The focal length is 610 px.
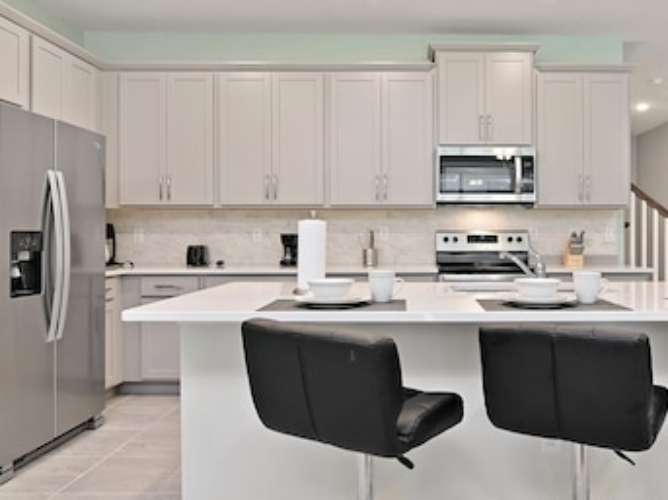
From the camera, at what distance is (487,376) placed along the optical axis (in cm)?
168

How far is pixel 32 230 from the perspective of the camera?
10.8 feet

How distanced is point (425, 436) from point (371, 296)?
680 mm

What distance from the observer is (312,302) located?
212 centimetres

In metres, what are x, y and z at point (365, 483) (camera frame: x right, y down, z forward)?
(0.10, 0.66, 1.75)

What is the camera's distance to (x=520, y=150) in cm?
442

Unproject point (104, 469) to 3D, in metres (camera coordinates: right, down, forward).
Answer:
(-1.10, 1.07, 3.19)

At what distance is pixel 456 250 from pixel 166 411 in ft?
7.71

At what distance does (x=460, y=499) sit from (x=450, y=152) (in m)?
2.86

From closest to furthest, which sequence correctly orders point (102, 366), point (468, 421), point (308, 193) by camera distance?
point (468, 421)
point (102, 366)
point (308, 193)

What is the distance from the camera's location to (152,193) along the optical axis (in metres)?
4.85

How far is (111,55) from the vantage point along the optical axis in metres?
5.05

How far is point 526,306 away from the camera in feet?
6.43

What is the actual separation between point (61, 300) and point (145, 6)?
217 centimetres

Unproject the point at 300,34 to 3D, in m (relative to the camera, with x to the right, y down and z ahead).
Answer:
(-0.24, -1.68, 4.81)

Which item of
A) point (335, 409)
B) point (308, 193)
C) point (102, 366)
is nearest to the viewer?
point (335, 409)

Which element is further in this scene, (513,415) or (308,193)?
(308,193)

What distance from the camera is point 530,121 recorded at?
4434 millimetres

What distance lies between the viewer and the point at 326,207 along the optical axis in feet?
15.5

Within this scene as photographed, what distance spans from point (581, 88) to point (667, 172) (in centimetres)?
463

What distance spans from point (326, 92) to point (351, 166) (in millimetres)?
589

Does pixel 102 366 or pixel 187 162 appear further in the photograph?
pixel 187 162

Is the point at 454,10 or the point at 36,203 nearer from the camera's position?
the point at 36,203
